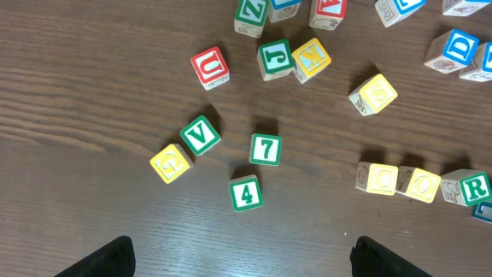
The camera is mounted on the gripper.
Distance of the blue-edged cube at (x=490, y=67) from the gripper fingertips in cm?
33.9 cm

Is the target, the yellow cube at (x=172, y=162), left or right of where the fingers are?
left

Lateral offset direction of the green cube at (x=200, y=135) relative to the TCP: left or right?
left

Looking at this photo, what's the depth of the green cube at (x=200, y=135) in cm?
27.9 cm

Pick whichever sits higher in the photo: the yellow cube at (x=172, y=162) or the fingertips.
the yellow cube at (x=172, y=162)

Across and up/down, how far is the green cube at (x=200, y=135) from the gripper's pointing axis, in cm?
4.1 cm left, 3.4 cm down

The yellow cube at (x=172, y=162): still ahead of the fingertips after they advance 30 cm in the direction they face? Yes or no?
no

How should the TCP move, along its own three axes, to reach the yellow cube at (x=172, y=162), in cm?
6.9 cm left, 5.9 cm down, 17.7 cm forward

